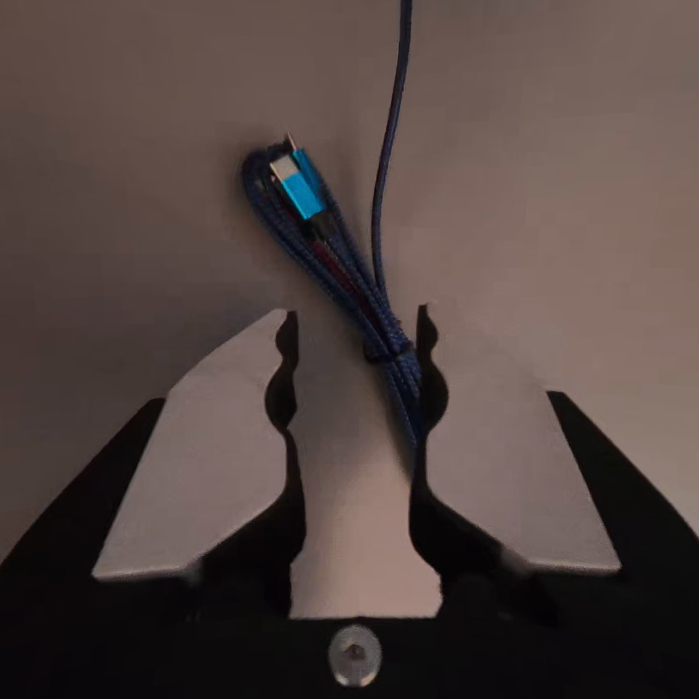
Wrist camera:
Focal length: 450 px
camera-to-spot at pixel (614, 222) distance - 8.4 inches
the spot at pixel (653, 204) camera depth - 8.6 inches
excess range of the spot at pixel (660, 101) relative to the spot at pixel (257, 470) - 5.8 inches
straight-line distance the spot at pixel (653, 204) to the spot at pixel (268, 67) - 7.5 inches
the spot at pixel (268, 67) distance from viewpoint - 7.0 inches
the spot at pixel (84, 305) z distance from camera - 6.1 inches
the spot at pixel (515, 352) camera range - 7.6 inches
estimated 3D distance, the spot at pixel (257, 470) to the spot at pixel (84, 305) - 4.4 inches
